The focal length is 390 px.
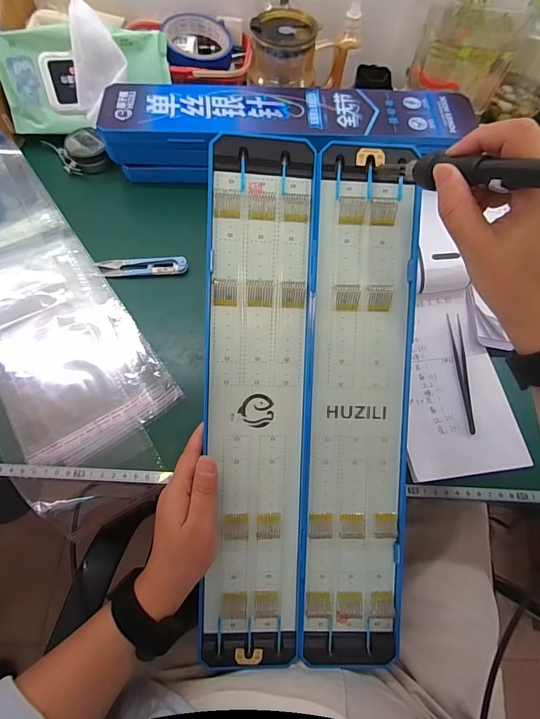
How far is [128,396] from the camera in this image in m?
0.372

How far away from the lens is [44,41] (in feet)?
1.483

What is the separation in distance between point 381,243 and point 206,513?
0.878ft

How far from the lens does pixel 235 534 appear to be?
0.334m

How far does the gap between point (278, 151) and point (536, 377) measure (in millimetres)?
250

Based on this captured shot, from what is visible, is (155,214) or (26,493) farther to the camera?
(155,214)

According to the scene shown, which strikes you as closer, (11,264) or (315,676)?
(315,676)

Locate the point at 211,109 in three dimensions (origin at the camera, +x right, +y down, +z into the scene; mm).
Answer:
(-68, -293, 451)

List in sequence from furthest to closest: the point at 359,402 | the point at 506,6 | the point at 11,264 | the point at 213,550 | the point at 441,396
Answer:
the point at 506,6, the point at 11,264, the point at 441,396, the point at 359,402, the point at 213,550

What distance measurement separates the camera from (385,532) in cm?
34.2

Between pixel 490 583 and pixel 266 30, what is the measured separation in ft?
2.256

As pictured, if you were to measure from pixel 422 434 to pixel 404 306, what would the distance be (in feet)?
0.420

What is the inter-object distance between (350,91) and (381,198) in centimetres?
25.2

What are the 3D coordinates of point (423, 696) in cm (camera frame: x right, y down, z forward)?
(14.3, 31.4, 35.9)

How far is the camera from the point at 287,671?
0.333 m

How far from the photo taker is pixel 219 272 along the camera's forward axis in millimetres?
317

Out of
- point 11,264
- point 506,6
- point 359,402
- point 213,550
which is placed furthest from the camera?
point 506,6

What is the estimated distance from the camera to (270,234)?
322 mm

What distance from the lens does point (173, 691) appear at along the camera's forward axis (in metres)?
0.326

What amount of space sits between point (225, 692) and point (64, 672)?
0.129 metres

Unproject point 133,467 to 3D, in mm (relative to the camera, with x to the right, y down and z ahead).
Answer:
(-122, 96, 344)

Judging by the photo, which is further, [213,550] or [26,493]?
[26,493]

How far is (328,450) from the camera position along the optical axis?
340 mm
